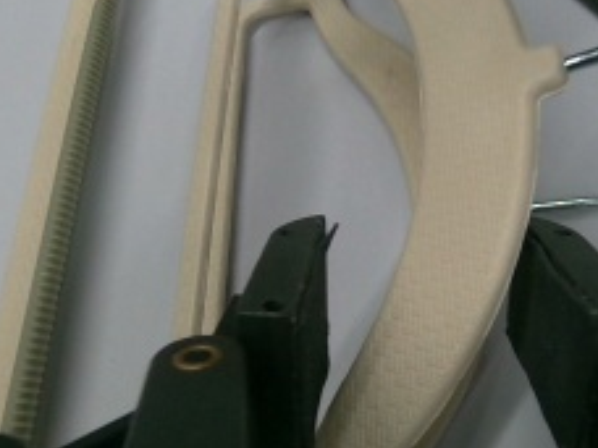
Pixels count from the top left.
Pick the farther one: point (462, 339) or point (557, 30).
point (557, 30)
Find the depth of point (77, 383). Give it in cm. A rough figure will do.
14
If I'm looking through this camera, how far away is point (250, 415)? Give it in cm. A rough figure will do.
7
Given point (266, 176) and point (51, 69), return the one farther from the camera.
point (51, 69)
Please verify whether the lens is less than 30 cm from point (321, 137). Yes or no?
Yes
